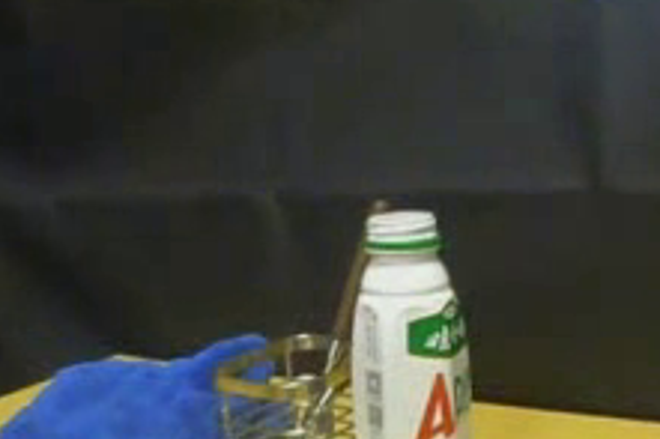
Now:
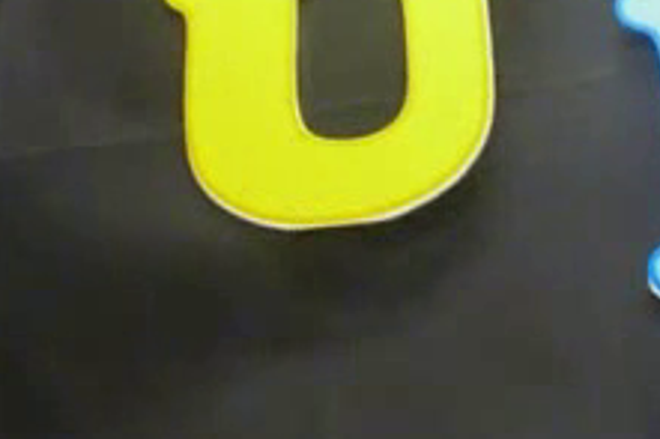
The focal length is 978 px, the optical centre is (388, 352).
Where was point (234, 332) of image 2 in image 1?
[225, 34]
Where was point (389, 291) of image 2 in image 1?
out of view
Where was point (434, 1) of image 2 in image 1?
out of view
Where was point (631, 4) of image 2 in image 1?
out of view
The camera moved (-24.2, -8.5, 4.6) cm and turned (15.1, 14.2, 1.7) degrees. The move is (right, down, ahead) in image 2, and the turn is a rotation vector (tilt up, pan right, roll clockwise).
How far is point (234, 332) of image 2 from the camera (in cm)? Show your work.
Same point in image 1: (225, 34)
Lens distortion: too large to triangulate
Depth ≈ 79.1 cm
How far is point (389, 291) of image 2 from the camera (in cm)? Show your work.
Same point in image 1: out of view, so can't triangulate
Depth ≈ 75.5 cm
